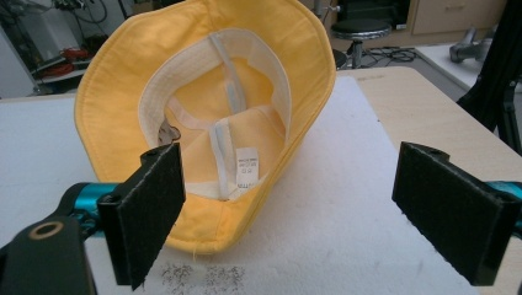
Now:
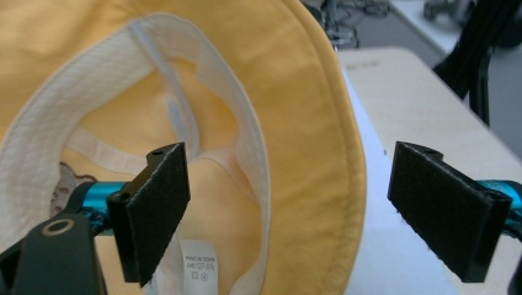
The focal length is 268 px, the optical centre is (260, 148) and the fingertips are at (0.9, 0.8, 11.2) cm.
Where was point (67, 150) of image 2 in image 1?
[166, 108]
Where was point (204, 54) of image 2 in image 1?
[254, 46]
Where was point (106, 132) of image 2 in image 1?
[187, 103]
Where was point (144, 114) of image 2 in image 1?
[210, 94]
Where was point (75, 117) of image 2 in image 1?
[173, 88]
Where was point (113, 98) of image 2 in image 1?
[194, 80]
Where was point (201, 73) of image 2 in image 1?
[251, 59]
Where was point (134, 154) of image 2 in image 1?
[202, 120]
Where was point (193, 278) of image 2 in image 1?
[243, 172]
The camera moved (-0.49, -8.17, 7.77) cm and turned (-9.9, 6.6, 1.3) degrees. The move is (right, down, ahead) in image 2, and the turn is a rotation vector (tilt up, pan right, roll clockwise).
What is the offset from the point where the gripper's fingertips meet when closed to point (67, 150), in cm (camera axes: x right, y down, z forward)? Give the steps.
Match in image 1: (166, 108)
Lens distortion: small
Without the rotation = (166, 108) rotated by (9.9, -6.6, -1.3) degrees = (123, 58)
Disparity in y = 58 - 150 = -92 px
Pixels from centre = 58 - 148 = -90 px
Depth = (focal length * move down - pixels from centre * move ahead) / disparity = (268 * (-8.17) - (-90) * 7.77) / (-92) = (-2189.56 - (-699.3)) / (-92) = -1490.26 / (-92) = 16.2 cm
Right of the camera = (x - centre x) * depth / focal length = (67 - 260) * 16.2 / 268 = -11.7 cm
Down from the camera = (y - centre y) * depth / focal length = (150 - 148) * 16.2 / 268 = 0.1 cm
From the fingertips = (right, down, depth) - fingertips = (-11.7, 0.1, 16.2) - (0.9, 0.8, 11.2) = (-12.6, -0.7, 5.0) cm
Between the fingers? no
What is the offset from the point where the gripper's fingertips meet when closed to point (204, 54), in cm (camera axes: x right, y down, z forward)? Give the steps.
Match in image 1: (254, 46)
Lens distortion: small
Without the rotation = (254, 46) rotated by (9.9, -6.6, -1.3) degrees = (218, -12)
Disparity in y = -12 - 54 = -66 px
Pixels from centre = -12 - 148 = -160 px
Depth = (focal length * move down - pixels from centre * move ahead) / disparity = (268 * (-8.17) - (-160) * 7.77) / (-66) = (-2189.56 - (-1243.2)) / (-66) = -946.36 / (-66) = 14.3 cm
Right of the camera = (x - centre x) * depth / focal length = (204 - 260) * 14.3 / 268 = -3.0 cm
Down from the camera = (y - centre y) * depth / focal length = (54 - 148) * 14.3 / 268 = -5.0 cm
From the fingertips = (right, down, depth) - fingertips = (-3.0, -5.0, 14.3) - (0.9, 0.8, 11.2) = (-3.9, -5.8, 3.1) cm
Between the fingers? no
